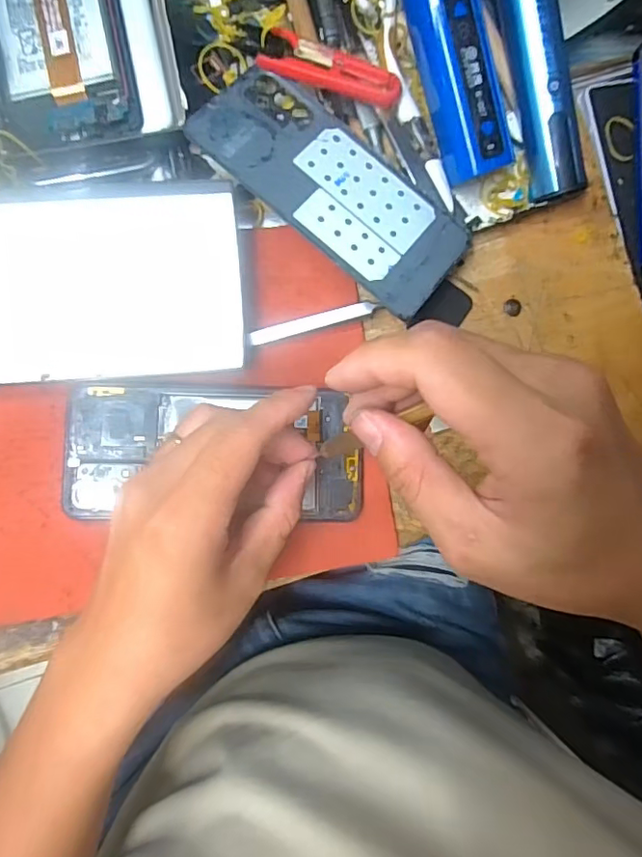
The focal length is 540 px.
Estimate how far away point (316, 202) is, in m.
0.30
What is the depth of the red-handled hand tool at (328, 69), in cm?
30.3
